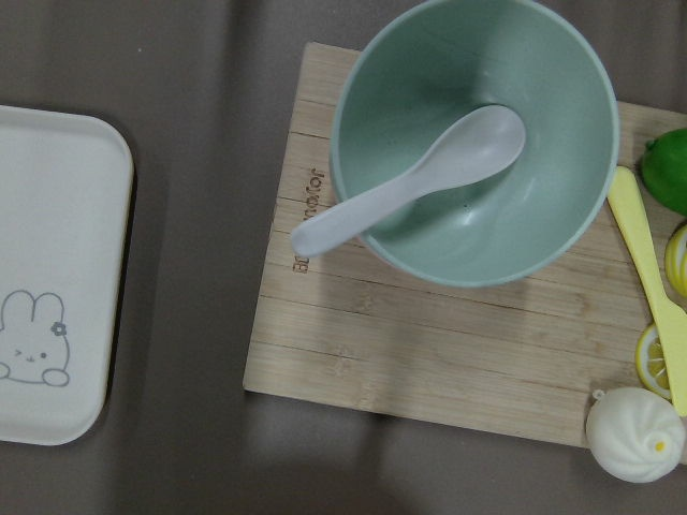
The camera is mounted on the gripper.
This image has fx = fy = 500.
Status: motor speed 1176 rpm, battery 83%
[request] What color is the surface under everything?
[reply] Dark greyish brown
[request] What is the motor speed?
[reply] The motor speed is 1176 rpm.
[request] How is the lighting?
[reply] The lighting is rather dim, with soft shadows.
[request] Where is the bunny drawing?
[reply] The bunny drawing is on the white tray at the left.
[request] Is the cutting board located at <429, 343> at less than 6 inches from the camera? Reply YES or NO.
[reply] NO
